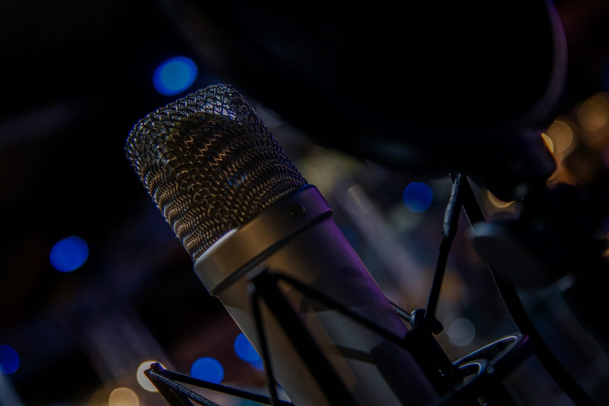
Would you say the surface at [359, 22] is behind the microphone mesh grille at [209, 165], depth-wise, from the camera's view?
Nope
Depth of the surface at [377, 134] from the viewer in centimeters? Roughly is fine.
18 centimeters.
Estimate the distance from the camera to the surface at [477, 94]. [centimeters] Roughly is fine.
About 21 centimeters from the camera.
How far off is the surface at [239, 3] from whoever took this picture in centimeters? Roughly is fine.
Its depth is about 18 centimeters.
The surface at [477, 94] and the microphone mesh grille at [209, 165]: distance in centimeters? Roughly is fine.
I'd say 11 centimeters.
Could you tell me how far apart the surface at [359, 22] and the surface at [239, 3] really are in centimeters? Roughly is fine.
It's about 5 centimeters.
